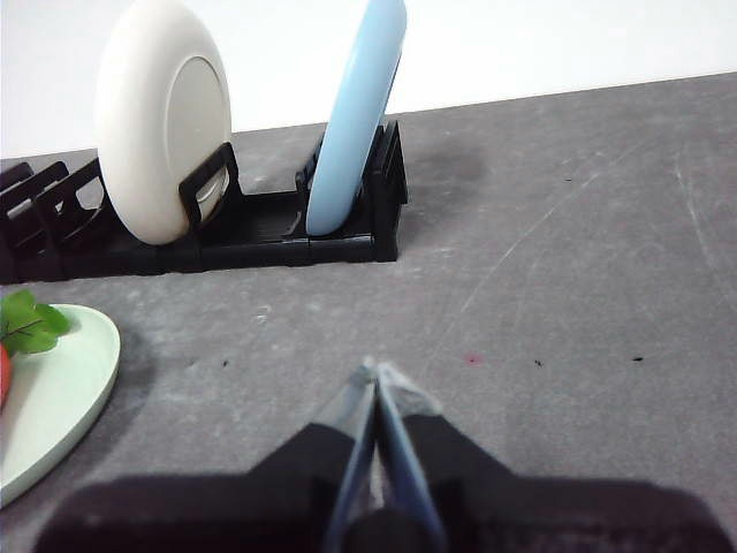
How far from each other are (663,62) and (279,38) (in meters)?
0.513

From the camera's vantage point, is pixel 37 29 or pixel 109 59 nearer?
pixel 109 59

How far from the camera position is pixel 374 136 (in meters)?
0.384

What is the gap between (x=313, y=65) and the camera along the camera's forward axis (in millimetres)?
731

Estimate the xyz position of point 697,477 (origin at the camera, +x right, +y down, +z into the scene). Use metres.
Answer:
(0.138, 0.088, 0.225)

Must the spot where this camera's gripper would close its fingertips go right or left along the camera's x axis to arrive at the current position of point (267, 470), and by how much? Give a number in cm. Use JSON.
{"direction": "left", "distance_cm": 1.7}

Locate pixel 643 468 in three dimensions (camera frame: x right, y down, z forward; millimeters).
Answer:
(118, 86, 233)

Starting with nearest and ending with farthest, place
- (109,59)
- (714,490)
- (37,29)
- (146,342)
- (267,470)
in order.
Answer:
(267,470), (714,490), (109,59), (146,342), (37,29)

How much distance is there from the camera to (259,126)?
78.6 cm

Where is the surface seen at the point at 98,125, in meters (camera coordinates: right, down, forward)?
(-0.184, -0.099, 0.344)

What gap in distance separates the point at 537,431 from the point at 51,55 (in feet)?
2.813

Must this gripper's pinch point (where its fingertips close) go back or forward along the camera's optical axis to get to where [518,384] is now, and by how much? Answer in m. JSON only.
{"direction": "forward", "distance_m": 0.152}

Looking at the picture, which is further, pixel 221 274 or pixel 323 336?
pixel 221 274

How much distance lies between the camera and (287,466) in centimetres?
8.1

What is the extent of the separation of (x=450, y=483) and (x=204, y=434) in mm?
255

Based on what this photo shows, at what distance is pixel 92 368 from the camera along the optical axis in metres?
0.345

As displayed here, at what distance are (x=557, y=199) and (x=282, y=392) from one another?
0.294m

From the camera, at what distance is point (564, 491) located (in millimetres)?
57

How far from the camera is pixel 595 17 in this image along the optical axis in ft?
2.175

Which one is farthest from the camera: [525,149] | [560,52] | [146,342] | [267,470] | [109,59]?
[560,52]

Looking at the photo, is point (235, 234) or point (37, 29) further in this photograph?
point (37, 29)

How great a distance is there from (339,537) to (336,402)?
0.029 metres

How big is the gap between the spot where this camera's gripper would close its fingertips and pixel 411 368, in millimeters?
179

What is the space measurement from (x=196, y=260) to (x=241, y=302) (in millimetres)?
73

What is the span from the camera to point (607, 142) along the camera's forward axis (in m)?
0.548

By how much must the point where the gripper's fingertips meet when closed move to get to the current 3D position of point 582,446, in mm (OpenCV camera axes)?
(97, 55, 113)

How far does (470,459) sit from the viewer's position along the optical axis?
85 mm
